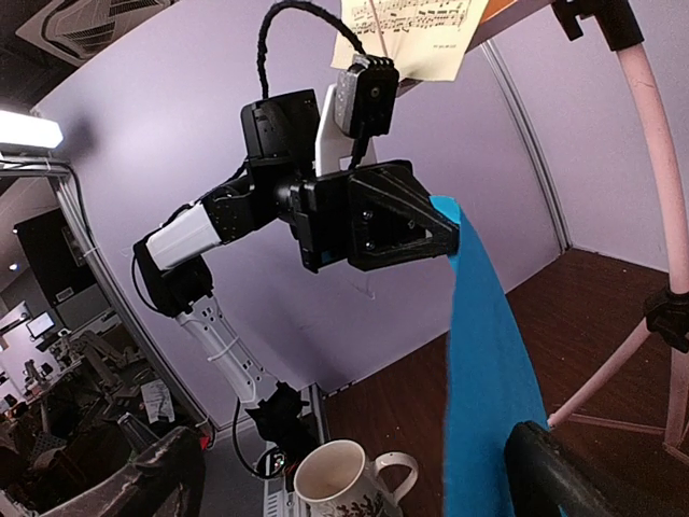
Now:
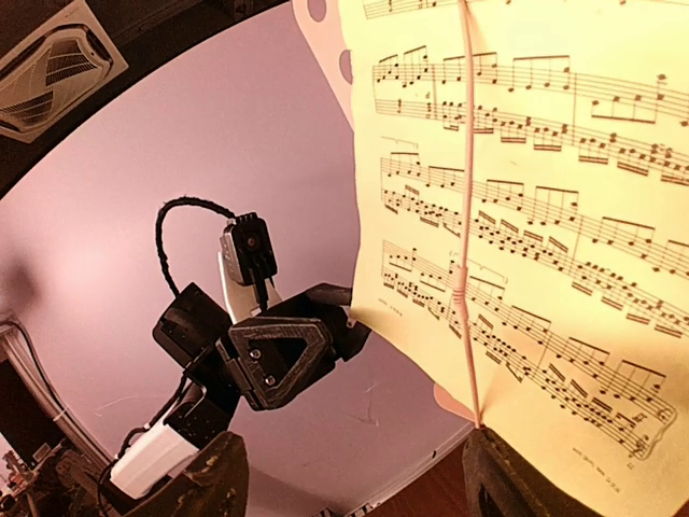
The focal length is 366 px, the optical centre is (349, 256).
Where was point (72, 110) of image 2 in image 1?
hidden
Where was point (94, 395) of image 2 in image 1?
[124, 236]
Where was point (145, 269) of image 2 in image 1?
[191, 127]
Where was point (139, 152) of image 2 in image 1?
[200, 38]
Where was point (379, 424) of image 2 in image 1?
[374, 299]
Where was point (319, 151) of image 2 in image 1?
hidden
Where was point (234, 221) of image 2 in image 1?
moved
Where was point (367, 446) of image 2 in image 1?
[361, 320]
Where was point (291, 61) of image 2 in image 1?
out of view
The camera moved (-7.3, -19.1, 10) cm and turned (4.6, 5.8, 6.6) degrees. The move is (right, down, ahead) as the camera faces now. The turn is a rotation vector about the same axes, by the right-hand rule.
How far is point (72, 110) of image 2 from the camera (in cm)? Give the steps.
In image 1: hidden, so can't triangulate
Estimated depth ≈ 177.3 cm
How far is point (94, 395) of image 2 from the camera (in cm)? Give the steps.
In image 1: (124, 236)
Lens distortion: too large to triangulate
Estimated depth ≈ 53.9 cm
